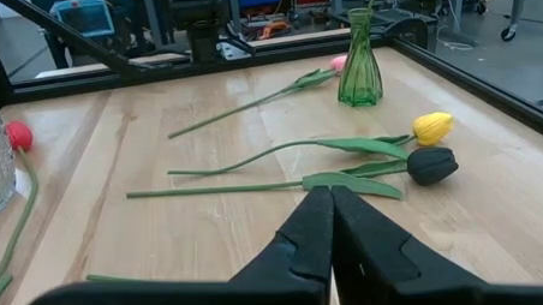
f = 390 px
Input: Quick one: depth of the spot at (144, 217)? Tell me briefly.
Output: Estimated at 15.0 in.
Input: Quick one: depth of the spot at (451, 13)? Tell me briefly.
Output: Estimated at 143.1 in.
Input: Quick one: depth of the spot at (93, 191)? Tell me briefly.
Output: Estimated at 17.0 in.
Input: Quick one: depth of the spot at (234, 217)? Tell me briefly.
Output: Estimated at 14.4 in.
